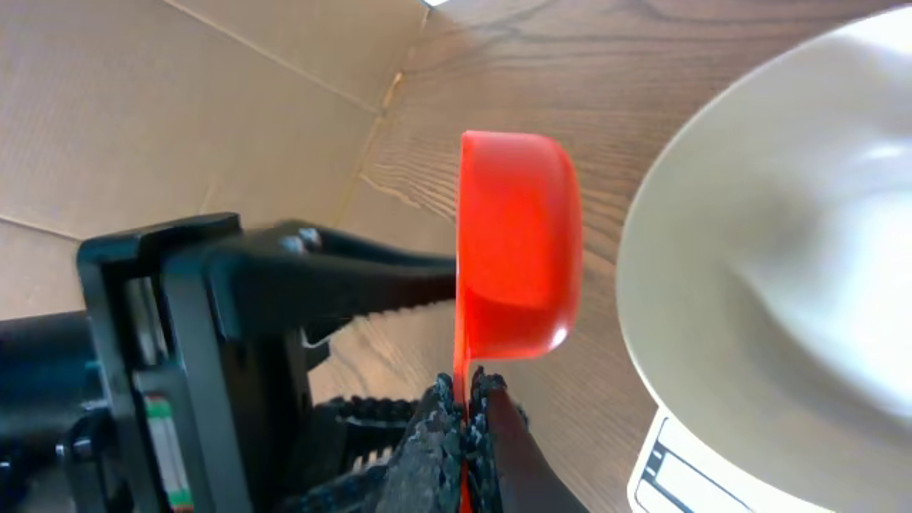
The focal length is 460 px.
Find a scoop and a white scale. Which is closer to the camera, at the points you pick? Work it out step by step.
Scoop: at (520, 215), depth ≈ 9.9 cm
White scale: at (686, 482), depth ≈ 23.8 cm
Comparison: 9.9 < 23.8
Closer: scoop
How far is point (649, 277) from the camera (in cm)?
21.4
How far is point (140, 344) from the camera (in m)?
0.102
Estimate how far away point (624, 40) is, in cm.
40.6
